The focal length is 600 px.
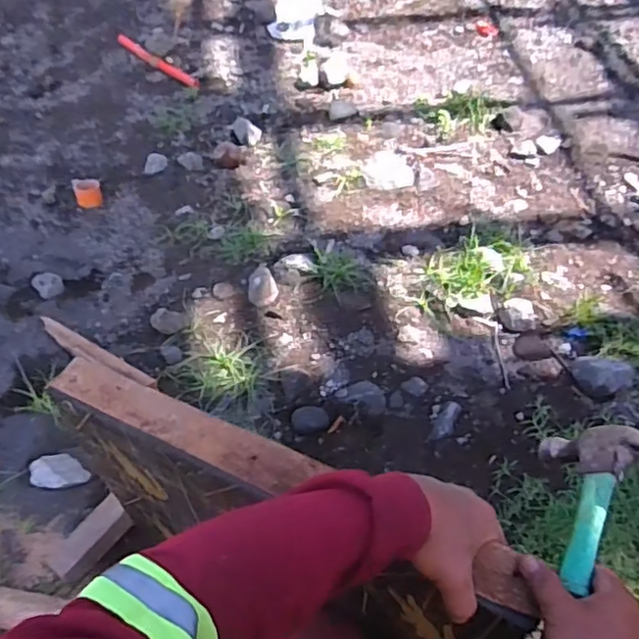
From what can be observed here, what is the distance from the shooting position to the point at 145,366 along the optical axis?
1.213 metres

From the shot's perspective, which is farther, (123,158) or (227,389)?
(123,158)

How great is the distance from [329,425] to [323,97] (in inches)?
48.15

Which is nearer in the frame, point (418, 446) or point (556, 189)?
point (418, 446)

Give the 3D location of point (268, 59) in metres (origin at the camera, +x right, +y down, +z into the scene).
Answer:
(-0.176, -0.834, 2.103)

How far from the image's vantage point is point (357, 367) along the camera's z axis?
123.7 centimetres

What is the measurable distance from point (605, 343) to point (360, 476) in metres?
1.064

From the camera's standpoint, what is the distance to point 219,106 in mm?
1896

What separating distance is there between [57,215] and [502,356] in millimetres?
1109

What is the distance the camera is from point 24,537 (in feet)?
2.946

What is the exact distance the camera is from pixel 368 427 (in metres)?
1.113

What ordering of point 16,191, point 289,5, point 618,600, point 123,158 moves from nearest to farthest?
1. point 618,600
2. point 16,191
3. point 123,158
4. point 289,5

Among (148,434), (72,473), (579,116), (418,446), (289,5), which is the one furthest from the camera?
(289,5)

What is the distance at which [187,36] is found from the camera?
2109 mm

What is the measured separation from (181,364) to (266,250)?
15.14 inches

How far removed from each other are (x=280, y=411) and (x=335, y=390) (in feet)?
0.391

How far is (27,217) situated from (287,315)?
0.698 m

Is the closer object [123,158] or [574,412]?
[574,412]

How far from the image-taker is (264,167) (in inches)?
68.19

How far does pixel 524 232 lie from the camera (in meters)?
1.611

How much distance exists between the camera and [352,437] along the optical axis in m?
1.089

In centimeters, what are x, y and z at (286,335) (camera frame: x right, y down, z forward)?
(-7.3, 4.0, 130.2)

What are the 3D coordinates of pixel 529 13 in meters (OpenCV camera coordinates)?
(0.723, -1.047, 2.334)
